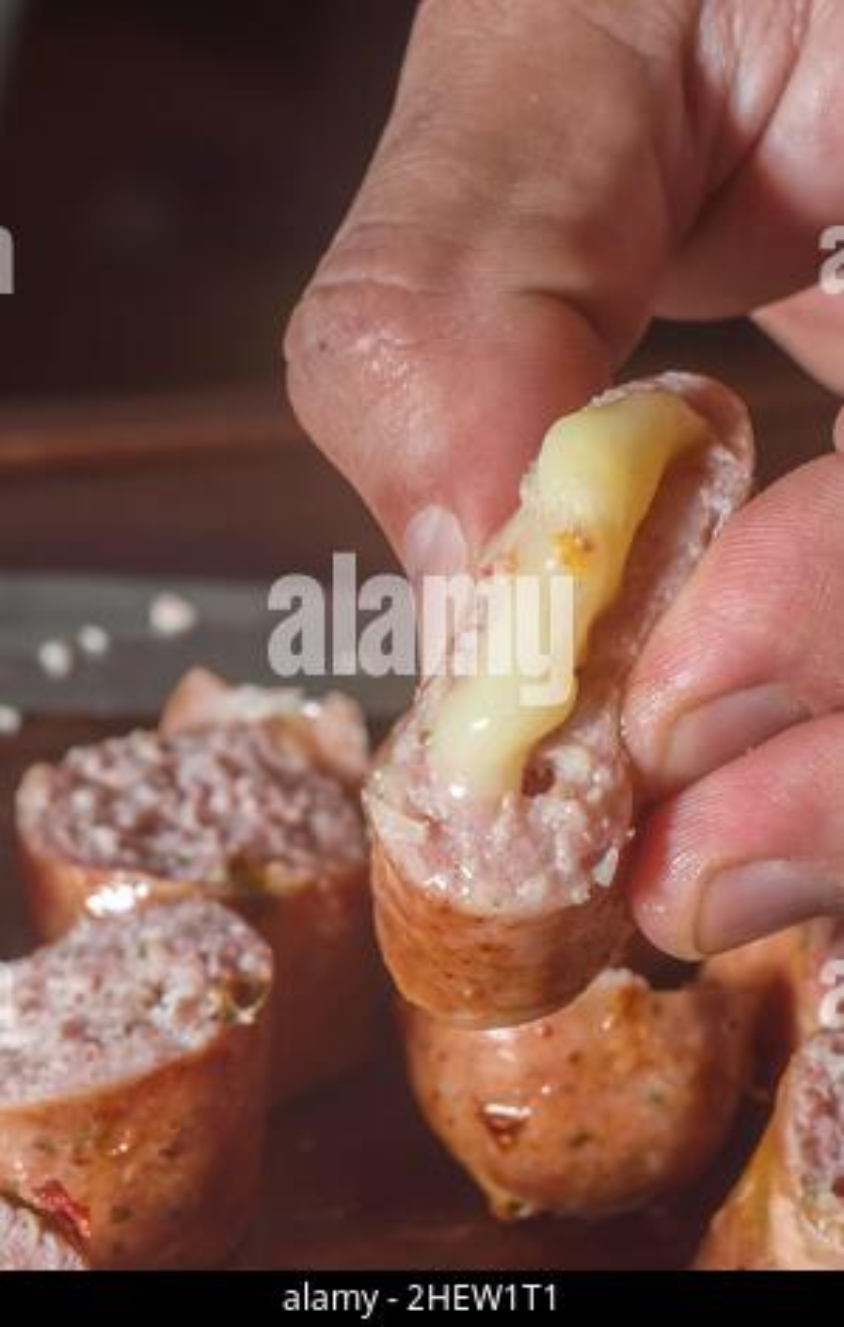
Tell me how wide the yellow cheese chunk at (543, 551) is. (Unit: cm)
That'd be about 0.9 cm.
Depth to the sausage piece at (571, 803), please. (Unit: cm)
The depth is 31.0 cm.
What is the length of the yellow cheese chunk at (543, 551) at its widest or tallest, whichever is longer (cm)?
Probably 3.7 cm.
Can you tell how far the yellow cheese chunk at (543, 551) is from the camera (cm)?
30.8 cm from the camera.
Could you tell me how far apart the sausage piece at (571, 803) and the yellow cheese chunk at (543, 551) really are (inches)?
My estimate is 0.8 in.
